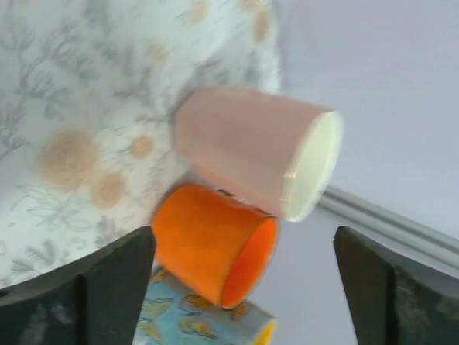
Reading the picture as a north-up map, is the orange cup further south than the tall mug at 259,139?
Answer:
yes
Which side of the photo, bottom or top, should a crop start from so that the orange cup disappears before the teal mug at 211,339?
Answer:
top
